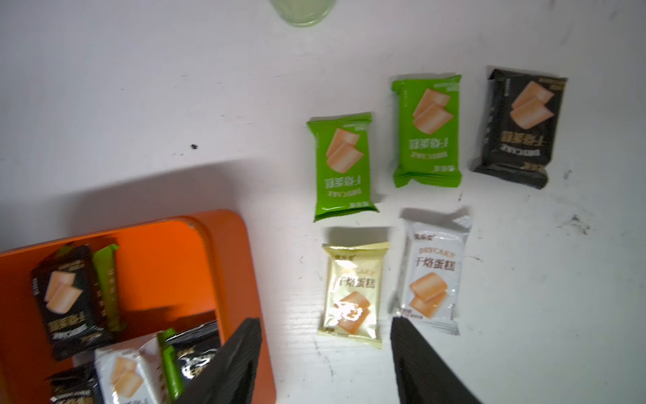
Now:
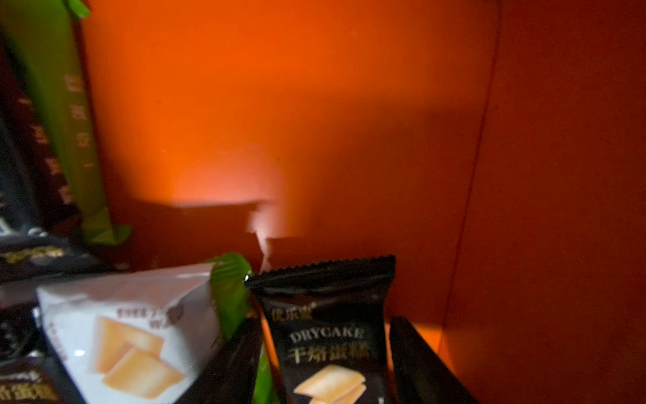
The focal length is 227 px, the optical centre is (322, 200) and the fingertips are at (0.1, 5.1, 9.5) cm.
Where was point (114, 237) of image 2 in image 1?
[120, 327]
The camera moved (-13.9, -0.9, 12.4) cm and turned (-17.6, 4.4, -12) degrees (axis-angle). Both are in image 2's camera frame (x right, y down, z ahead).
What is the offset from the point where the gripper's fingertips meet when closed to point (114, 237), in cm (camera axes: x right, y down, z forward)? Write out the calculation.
Match in image 1: (120, 327)
Lens distortion: small, but non-square pixels can throw off triangulation
Depth ≈ 8.4 cm
Right of the camera = (x − centre x) × depth / focal length = (114 − 322) × 8.4 / 227 = -7.7 cm
Down from the camera = (y − centre y) × depth / focal length = (237 − 200) × 8.4 / 227 = 1.4 cm
Offset = (right, down, depth) − fingertips = (-7.7, 1.4, 8.4) − (0.1, 5.1, 9.5) = (-7.8, -3.7, -1.1) cm
Is that point where the fingertips would close? no
